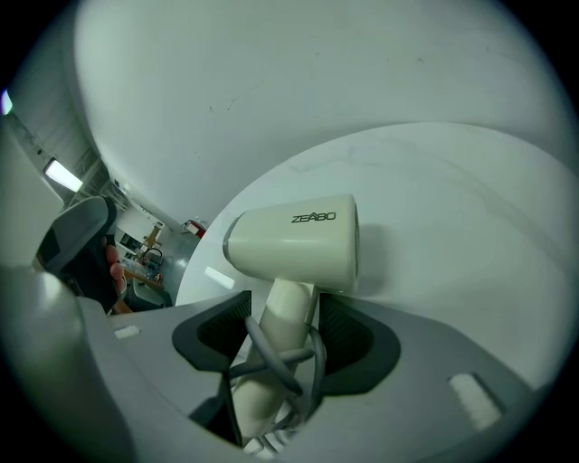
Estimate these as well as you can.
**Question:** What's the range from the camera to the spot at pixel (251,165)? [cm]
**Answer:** About 43.5cm

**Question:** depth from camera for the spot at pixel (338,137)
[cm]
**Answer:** About 26.4cm

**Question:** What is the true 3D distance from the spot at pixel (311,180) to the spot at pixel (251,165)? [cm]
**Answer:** About 30.3cm

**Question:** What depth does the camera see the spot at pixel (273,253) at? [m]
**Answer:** About 0.081m

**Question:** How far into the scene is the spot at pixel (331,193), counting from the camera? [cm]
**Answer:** About 18.7cm

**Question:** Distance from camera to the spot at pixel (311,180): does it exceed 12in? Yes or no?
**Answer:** No

